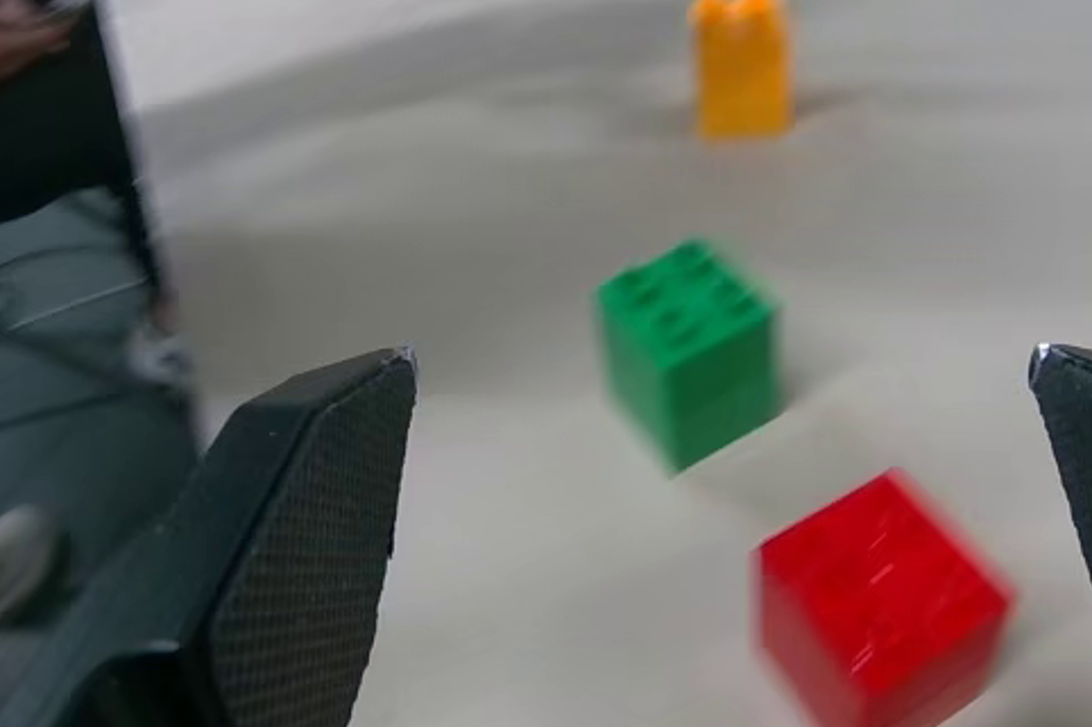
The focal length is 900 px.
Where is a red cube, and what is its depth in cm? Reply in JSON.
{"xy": [877, 617], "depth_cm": 13.3}
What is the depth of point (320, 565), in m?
0.072
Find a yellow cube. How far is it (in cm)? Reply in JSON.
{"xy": [741, 64], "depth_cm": 28.7}
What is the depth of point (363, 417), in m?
0.086
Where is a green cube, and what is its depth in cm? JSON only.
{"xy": [694, 349], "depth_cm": 18.1}
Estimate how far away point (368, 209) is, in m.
0.296
